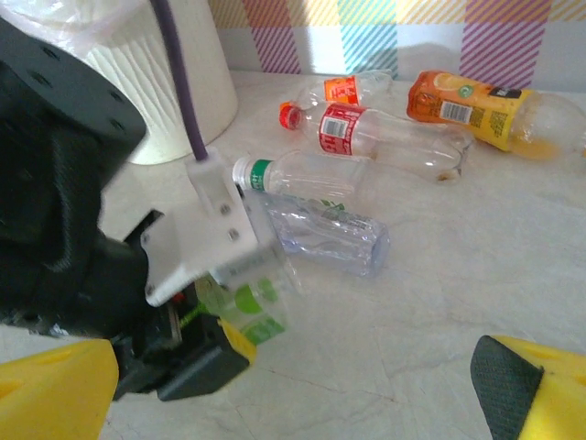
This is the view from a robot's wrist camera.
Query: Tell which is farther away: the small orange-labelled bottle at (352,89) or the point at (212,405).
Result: Looks like the small orange-labelled bottle at (352,89).
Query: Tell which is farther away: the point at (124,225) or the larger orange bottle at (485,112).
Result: Looks like the point at (124,225).
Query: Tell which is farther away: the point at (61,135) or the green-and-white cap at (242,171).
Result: Looks like the green-and-white cap at (242,171).
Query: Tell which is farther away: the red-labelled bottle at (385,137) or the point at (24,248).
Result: Looks like the red-labelled bottle at (385,137).
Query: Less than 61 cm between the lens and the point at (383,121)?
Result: Yes
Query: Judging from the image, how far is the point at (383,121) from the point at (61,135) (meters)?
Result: About 0.341 m apart.
